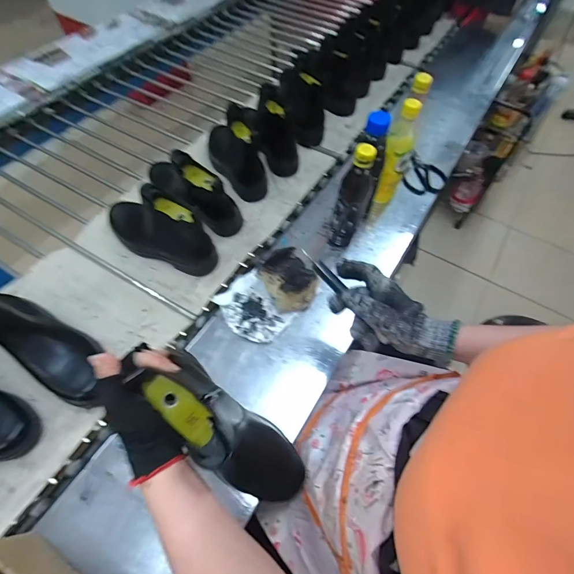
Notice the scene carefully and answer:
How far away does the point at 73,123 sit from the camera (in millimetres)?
906

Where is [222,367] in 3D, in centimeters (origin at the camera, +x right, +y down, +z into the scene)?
(-10.8, 13.4, 54.8)

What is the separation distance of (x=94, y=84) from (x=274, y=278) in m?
0.94

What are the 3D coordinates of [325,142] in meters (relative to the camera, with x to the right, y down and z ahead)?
(0.104, -0.392, 0.893)

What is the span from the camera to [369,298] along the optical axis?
433 millimetres

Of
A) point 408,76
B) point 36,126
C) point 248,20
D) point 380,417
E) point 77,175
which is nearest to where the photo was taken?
point 380,417

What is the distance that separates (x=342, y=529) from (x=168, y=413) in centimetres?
21.5

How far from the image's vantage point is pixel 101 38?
3.591 ft

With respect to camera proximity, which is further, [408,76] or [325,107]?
[408,76]

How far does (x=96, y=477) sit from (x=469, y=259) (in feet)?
5.38

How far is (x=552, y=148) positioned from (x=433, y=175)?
1719mm

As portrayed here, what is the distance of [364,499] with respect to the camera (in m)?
0.33

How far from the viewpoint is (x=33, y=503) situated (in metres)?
0.46

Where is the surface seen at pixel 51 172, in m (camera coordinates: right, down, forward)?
(-0.587, -0.285, 0.820)

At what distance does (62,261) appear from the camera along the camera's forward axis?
68.1 centimetres

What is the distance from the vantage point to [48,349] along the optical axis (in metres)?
0.52

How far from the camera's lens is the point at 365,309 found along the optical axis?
42.9 centimetres

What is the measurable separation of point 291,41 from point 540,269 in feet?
4.84

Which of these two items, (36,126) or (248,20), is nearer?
(36,126)

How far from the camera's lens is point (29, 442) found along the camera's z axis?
0.49m

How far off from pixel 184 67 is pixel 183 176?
2.329 feet

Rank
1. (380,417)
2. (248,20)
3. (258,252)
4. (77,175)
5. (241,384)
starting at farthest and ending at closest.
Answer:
(248,20) → (77,175) → (258,252) → (241,384) → (380,417)
